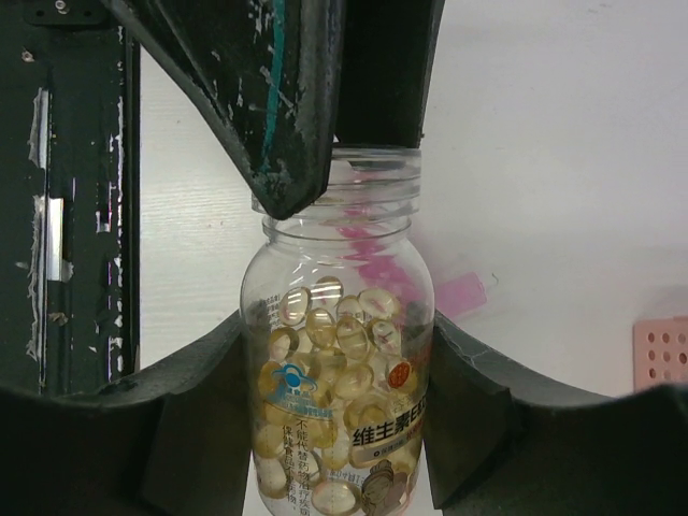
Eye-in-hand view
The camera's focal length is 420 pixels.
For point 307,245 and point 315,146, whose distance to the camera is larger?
point 307,245

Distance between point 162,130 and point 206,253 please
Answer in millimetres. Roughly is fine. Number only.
118

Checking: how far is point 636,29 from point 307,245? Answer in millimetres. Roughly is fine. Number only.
501

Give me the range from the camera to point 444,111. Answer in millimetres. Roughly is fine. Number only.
391

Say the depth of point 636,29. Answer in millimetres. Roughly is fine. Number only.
422

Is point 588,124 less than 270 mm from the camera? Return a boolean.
False

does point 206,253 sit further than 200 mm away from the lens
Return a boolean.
True

